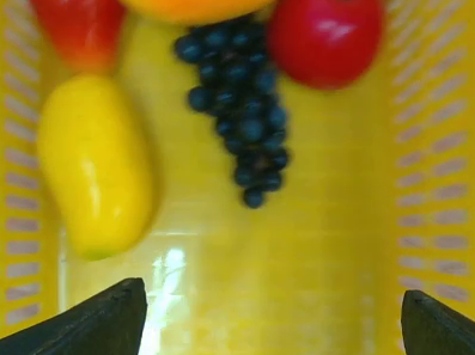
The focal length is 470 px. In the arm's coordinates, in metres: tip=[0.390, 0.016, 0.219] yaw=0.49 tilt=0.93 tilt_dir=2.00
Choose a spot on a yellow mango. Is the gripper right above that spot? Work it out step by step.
Yellow mango: at (95, 160)
Where the gripper would land: (255, 276)
Offset right in the picture ≈ -0.103 m
Offset up in the picture ≈ 0.072 m
Picture right, in the arm's axes = (cos(yaw), sin(yaw)) = (cos(0.49), sin(0.49)) = (0.882, 0.471)
Picture up, in the arm's axes = (-sin(yaw), cos(yaw)) = (-0.471, 0.882)
Move = offset right × picture right + offset up × picture up = -0.103 × (0.882, 0.471) + 0.072 × (-0.471, 0.882) = (-0.125, 0.015) m
Goal = tip + move = (0.390, 0.016) + (-0.125, 0.015) = (0.265, 0.031) m
Distance to move = √((-0.125)² + 0.015²) = 0.126 m
Lined up (within 0.02 m)? 0.126 ≥ 0.02, so no
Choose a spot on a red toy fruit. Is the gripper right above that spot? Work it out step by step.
Red toy fruit: at (327, 24)
Where the gripper would land: (255, 276)
Offset right in the picture ≈ 0.039 m
Offset up in the picture ≈ 0.158 m
Picture right, in the arm's axes = (cos(yaw), sin(yaw)) = (cos(0.49), sin(0.49)) = (0.882, 0.471)
Picture up, in the arm's axes = (-sin(yaw), cos(yaw)) = (-0.471, 0.882)
Move = offset right × picture right + offset up × picture up = 0.039 × (0.882, 0.471) + 0.158 × (-0.471, 0.882) = (-0.040, 0.158) m
Goal = tip + move = (0.390, 0.016) + (-0.040, 0.158) = (0.350, 0.174) m
Distance to move = √((-0.040)² + 0.158²) = 0.163 m
Lined up (within 0.02 m)? 0.163 ≥ 0.02, so no
